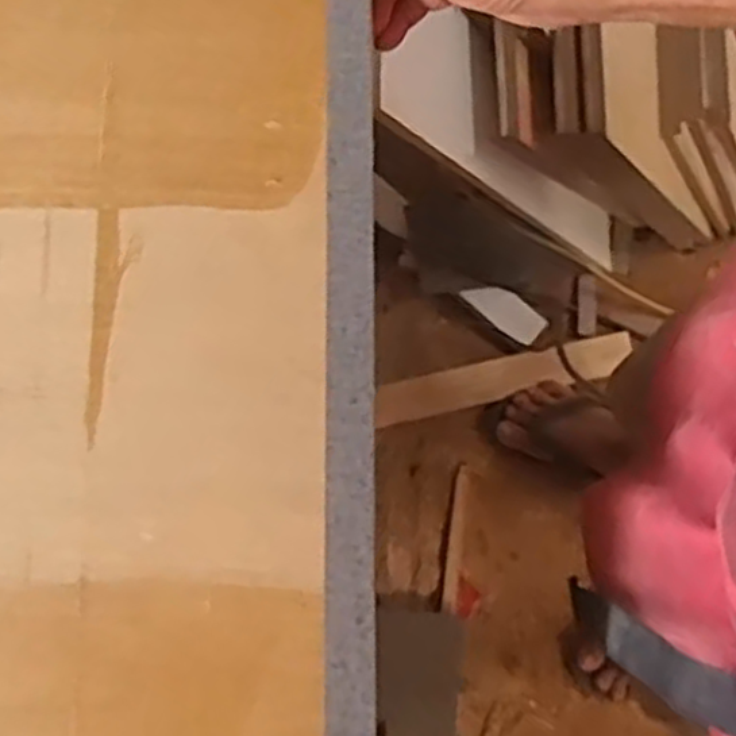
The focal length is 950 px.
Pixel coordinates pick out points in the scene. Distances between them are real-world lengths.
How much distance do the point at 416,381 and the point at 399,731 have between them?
1.341 ft

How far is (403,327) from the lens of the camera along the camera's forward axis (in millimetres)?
1240

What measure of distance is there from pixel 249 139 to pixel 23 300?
0.13 metres

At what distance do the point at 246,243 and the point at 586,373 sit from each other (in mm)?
842

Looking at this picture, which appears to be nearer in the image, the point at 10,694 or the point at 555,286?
the point at 10,694

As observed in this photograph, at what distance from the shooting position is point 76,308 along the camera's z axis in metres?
0.45

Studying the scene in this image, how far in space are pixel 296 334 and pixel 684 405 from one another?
0.26m

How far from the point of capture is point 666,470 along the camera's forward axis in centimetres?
52.9

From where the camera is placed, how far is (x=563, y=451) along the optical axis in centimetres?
120.4

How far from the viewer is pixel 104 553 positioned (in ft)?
1.46

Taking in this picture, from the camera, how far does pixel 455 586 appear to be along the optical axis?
122.3 cm

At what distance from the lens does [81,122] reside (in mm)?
453

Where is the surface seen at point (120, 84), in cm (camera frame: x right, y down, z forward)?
(-12.1, -13.9, 45.4)

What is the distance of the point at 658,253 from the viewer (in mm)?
1236

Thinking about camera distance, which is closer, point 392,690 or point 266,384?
point 266,384

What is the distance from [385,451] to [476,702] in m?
0.31

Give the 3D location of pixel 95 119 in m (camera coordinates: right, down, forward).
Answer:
(-0.133, -0.121, 0.453)

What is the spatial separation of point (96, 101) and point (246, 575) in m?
0.23

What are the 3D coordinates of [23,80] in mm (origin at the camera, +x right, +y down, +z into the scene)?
(-167, -140, 450)

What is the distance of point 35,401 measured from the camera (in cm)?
44.5
